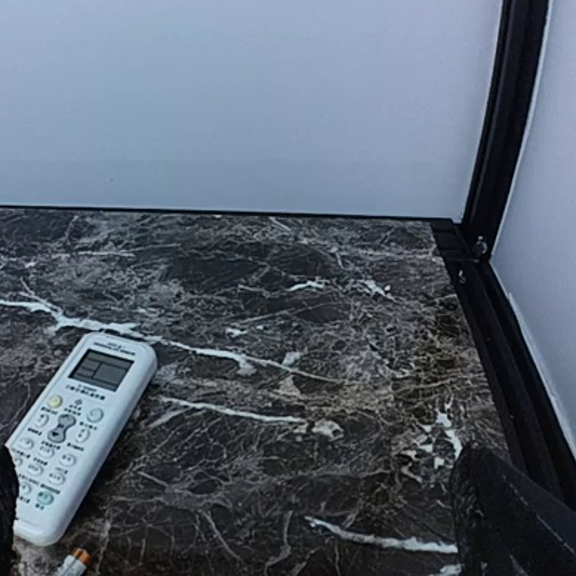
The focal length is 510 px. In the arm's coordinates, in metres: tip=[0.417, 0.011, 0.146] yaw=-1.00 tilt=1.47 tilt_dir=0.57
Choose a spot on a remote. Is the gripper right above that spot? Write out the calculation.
Remote: at (59, 446)
Where the gripper would land: below the picture
Gap right in the picture: about -0.086 m
Gap up in the picture: about 0.080 m
Picture right, in the arm's axes = (cos(yaw), sin(yaw)) = (cos(-1.00), sin(-1.00)) = (0.540, -0.841)
Picture up, in the arm's axes = (-sin(yaw), cos(yaw)) = (0.841, 0.540)
Move = gap right * picture right + gap up * picture up = -0.086 * (0.540, -0.841) + 0.080 * (0.841, 0.540) = (0.021, 0.116) m
New position = tip + move = (0.417, 0.011) + (0.021, 0.116) = (0.438, 0.127) m
Length of the move = sqrt(0.021^2 + 0.116^2) = 0.118 m
Lined up (within 0.02 m)? 0.118 >= 0.02, so no
